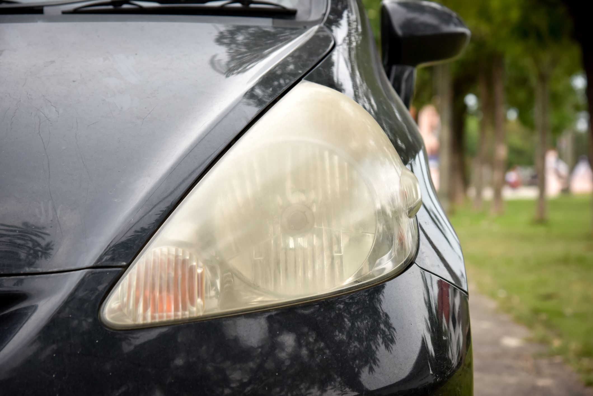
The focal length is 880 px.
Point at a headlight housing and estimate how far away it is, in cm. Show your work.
Position in the image: (278, 219)
Endpoints: (103, 319), (395, 152)
Size in pixels = √((395 - 103)² + (319 - 152)²) = 336 px
True size ≈ 48.0 cm
Depth = focal length × true size / size in pixels = 880 × 48.0 / 336 = 125.7 cm
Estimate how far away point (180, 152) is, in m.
1.256
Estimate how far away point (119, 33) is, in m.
1.317
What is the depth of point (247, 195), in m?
1.253
